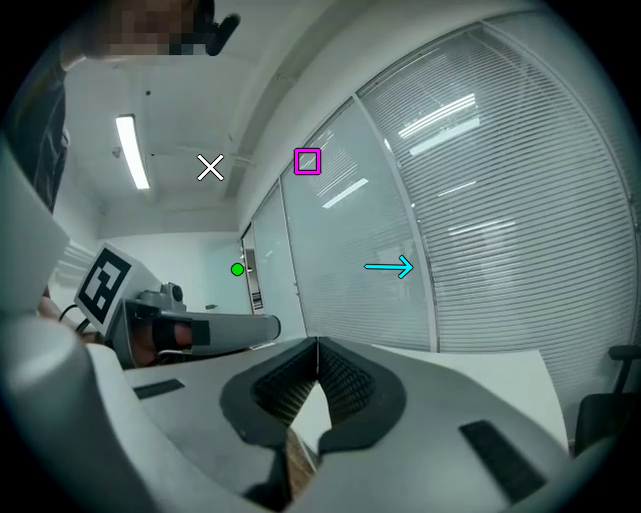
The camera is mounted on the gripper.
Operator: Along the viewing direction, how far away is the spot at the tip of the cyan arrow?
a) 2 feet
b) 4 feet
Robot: a
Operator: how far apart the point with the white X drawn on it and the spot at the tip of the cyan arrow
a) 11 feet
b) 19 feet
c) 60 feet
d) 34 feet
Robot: a
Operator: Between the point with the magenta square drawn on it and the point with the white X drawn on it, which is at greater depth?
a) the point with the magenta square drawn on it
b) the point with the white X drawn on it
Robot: b
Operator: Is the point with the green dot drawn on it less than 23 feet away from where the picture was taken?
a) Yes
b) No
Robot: a
